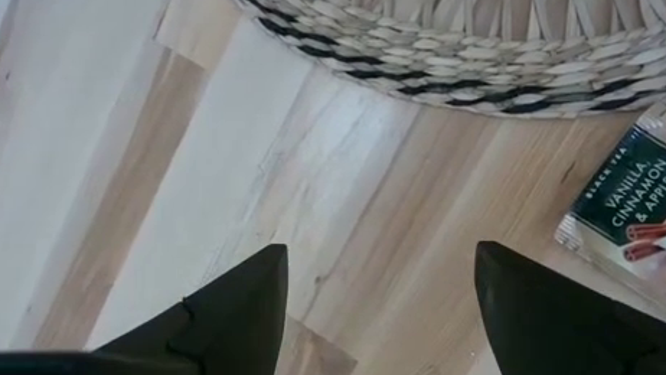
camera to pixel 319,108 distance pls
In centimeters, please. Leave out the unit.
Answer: 21.8
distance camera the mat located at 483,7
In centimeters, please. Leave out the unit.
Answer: 19.3
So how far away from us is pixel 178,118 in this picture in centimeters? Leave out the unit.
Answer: 23.8
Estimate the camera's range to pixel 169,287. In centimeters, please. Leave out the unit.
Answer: 24.6
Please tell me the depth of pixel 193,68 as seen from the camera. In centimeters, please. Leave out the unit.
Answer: 23.3
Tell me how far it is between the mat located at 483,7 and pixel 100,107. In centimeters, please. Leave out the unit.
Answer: 19.8
